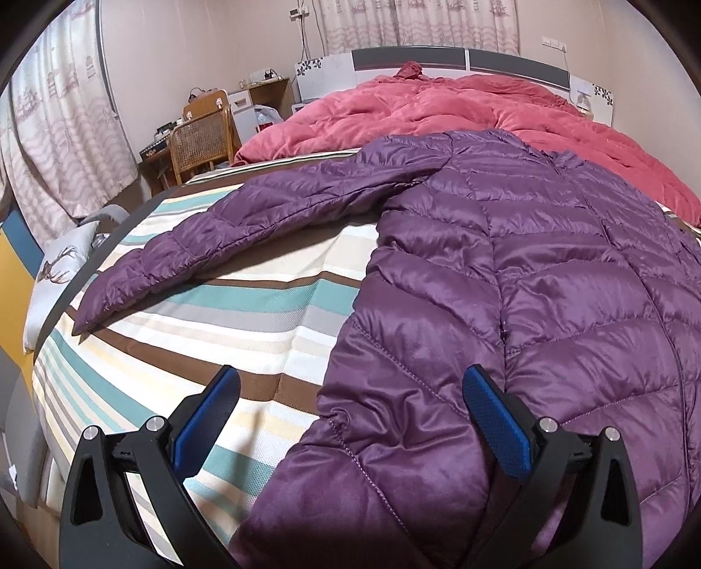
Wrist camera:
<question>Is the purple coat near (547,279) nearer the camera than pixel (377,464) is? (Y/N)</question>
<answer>N</answer>
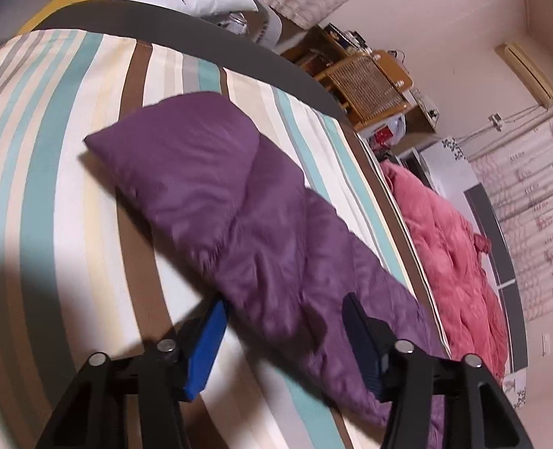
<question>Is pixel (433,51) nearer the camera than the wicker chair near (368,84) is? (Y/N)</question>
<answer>N</answer>
